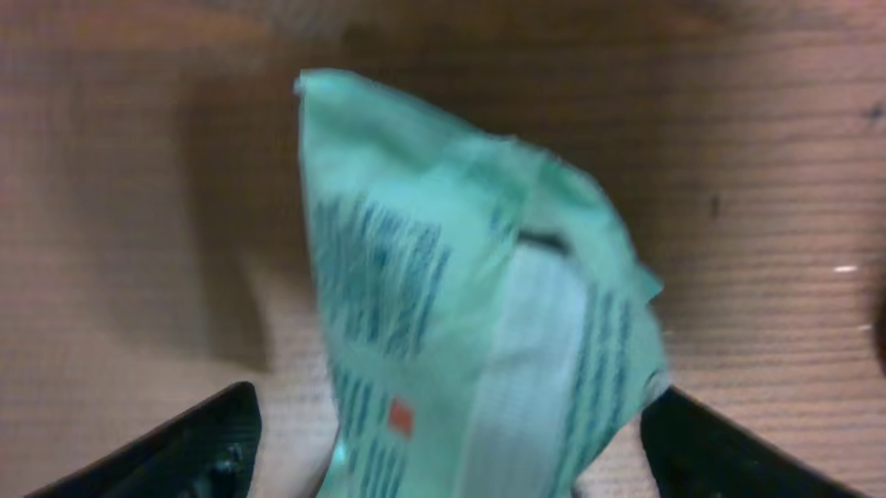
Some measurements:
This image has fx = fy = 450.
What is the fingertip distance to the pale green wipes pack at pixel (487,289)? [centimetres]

4.4 cm.

